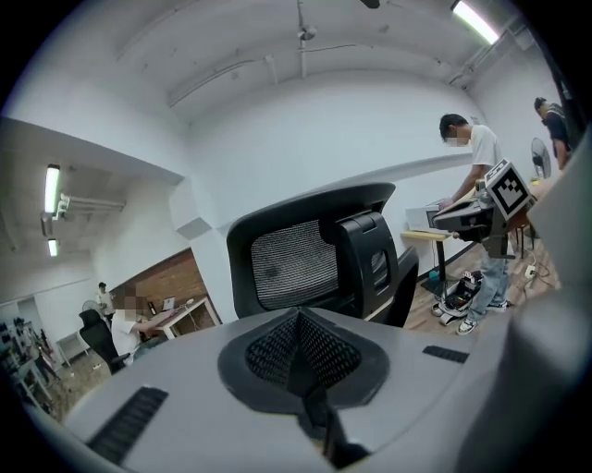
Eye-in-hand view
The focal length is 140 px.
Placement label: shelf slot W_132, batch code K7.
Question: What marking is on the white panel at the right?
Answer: It has a black and white square pattern, like a fiducial marker.

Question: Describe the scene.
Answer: This is a wide fisheye view of a white-walled room with a black mesh chair in the middle. A person stands working at a table on the right, with another person behind, while someone sits at a desk on the left. Bright tube lights hang from the ceiling.

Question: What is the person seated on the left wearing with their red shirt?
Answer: The shirt is white, not red.

Question: What is the depth value of the chair at x=304, y=259 in cm? Leave out the unit.
Answer: 18.4

Question: Which is at a greater distance from the camera, pixel x=281, y=242 or pixel x=389, y=144?
Answer: pixel x=389, y=144

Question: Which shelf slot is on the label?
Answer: Shelf slot W_132.

